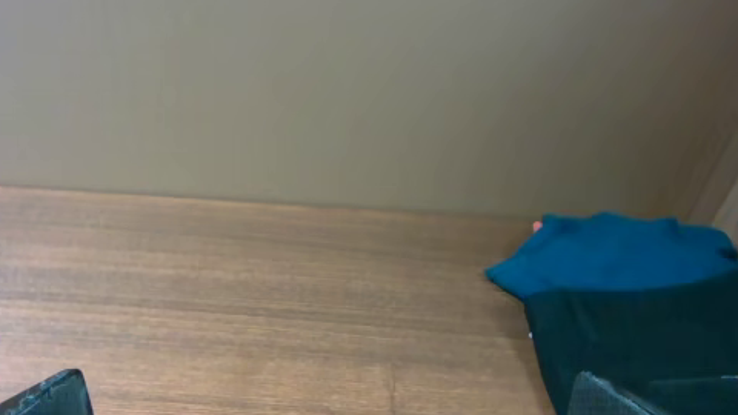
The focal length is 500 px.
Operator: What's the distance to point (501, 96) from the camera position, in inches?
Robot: 22.5 in
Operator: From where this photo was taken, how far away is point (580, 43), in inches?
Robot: 21.7 in
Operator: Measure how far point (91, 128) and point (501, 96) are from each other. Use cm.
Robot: 47.2 cm
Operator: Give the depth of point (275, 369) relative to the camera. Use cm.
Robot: 36.0 cm
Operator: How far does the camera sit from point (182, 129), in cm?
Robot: 56.7 cm
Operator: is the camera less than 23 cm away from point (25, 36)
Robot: no
